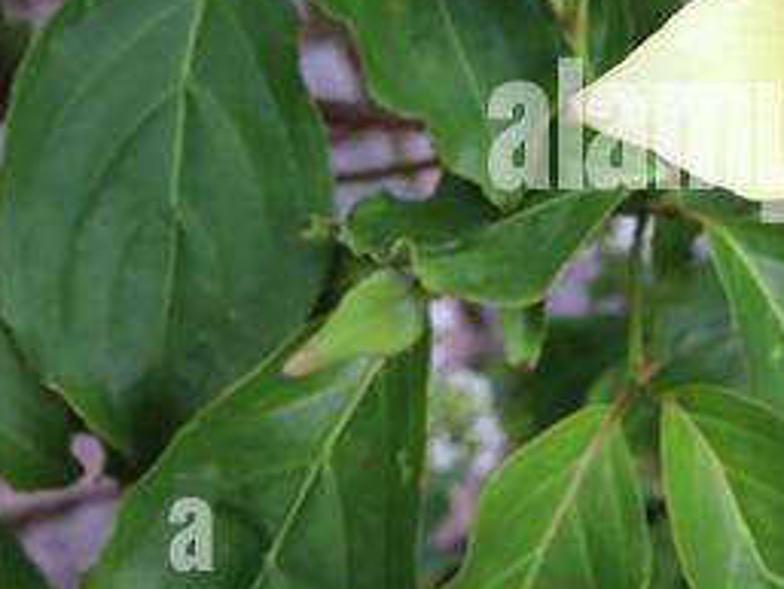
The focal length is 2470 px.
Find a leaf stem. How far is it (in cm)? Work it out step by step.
Pixel: (636, 300)
Edge pixels: (636, 383), (639, 215)
Apparent size = √((639 - 636)² + (383 - 215)²) = 168 px
Physical size ≈ 2.8 cm
Distance = focal length × physical size / apparent size = 2470 × 2.8 / 168 = 41.2 cm
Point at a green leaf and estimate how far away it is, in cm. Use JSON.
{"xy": [160, 193], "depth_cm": 39.2}
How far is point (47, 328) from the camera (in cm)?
38.5
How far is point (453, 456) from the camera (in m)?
0.70
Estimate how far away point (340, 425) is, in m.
0.40
